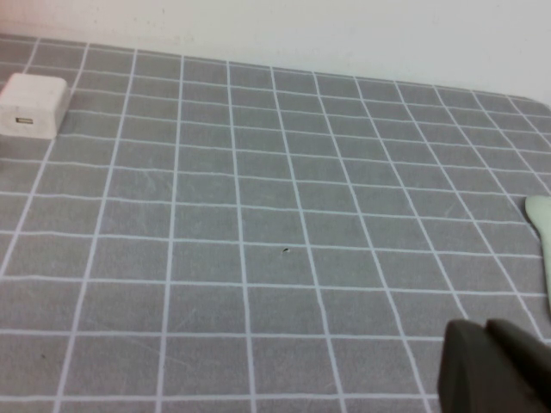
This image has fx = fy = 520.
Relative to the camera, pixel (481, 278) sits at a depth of 16 in.
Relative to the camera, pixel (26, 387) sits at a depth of 11 in.
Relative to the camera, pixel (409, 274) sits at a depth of 15 in.
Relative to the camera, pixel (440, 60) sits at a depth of 25 in.
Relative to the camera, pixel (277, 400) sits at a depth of 12 in.
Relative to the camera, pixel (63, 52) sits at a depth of 21 in.
